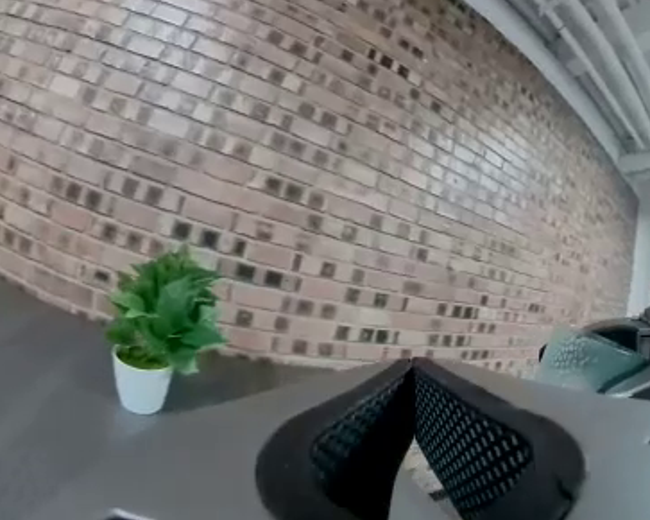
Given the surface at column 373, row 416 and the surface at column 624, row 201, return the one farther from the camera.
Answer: The surface at column 624, row 201.
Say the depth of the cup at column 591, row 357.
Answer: 125 mm.
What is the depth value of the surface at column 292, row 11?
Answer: 668 mm.
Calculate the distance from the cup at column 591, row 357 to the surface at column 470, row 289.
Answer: 919 mm.
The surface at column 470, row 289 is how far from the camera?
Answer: 960 mm.
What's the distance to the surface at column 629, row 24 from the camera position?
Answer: 504 mm.
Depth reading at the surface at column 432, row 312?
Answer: 922 mm.
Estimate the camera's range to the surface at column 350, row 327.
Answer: 848 mm.
